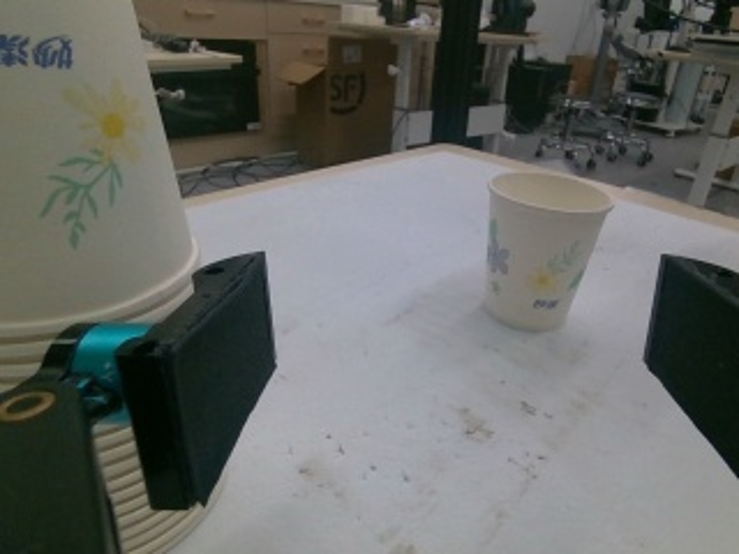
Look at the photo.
How far would I have to move to get from the spot at pixel (208, 42) to the spot at pixel (285, 305) in a straight line, in cm? Answer in JSON. Answer: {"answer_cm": 259.9}
Find the distance between the spot at pixel (633, 495) and the camera. I need it in cm. Answer in JSON. Answer: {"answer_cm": 19.3}
Looking at this photo, what's the depth of the spot at pixel (285, 305), in cm? Answer in JSON. Answer: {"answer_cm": 31.5}
What is the distance between the spot at pixel (222, 183) and the spot at pixel (476, 529), measured point to point, in cm? Answer in JSON. Answer: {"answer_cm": 248.3}
